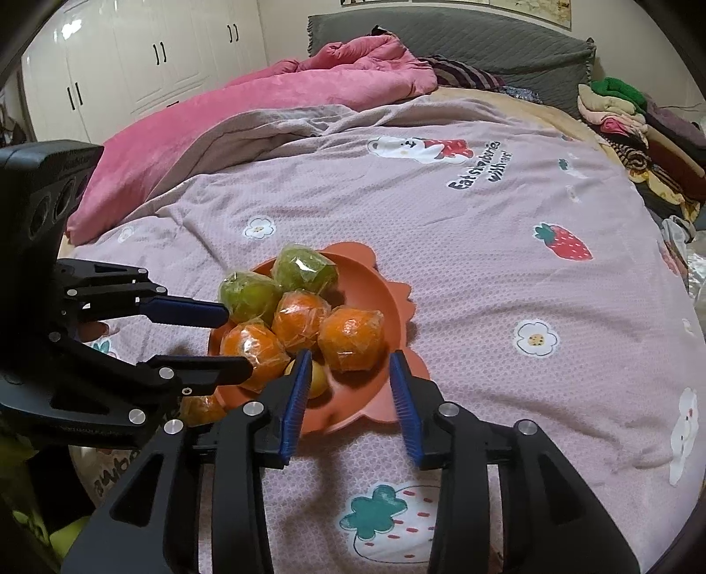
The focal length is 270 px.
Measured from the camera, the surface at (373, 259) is 21 centimetres away.
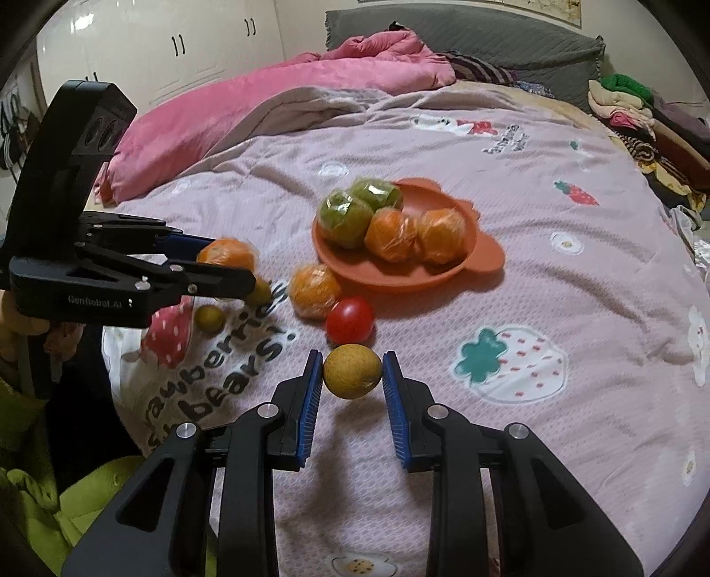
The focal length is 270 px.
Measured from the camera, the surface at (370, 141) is 35 centimetres away.
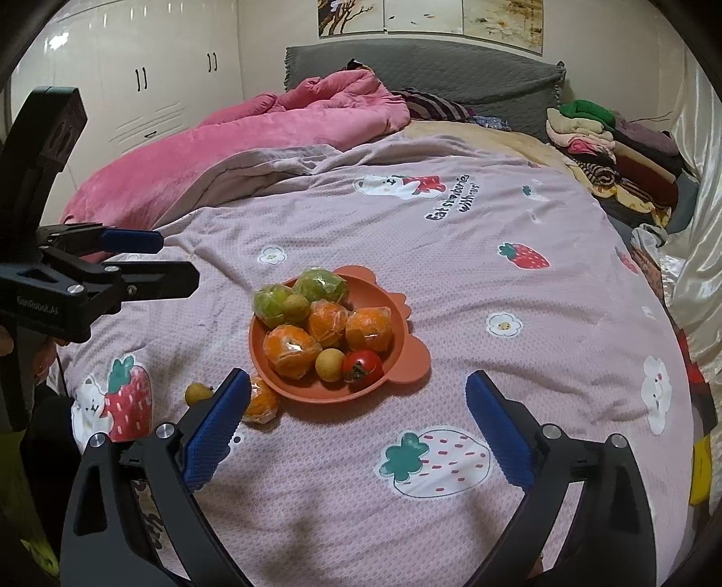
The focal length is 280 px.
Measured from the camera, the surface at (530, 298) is 25 centimetres away.
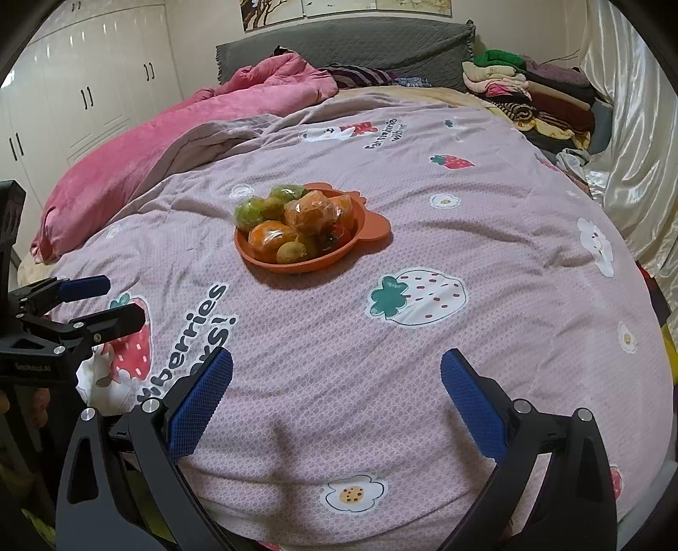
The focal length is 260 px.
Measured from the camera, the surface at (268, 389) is 16 centimetres away.
